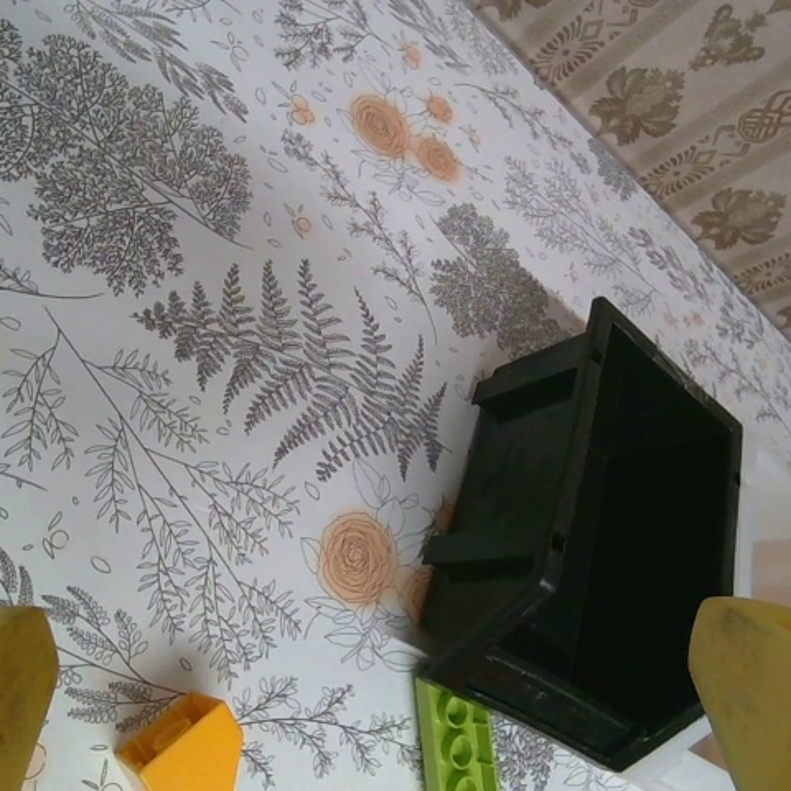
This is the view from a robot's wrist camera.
Q: Answer true or false: in the wrist camera view, the gripper is to the right of the orange lego near (191, 745).
A: true
Q: Would nudging the camera leftward bring the black bin near (579, 559) closer to the middle of the view?
A: no
Q: To get the orange lego near (191, 745) closer to the gripper, should someone slide it left or right in the camera image?
A: right
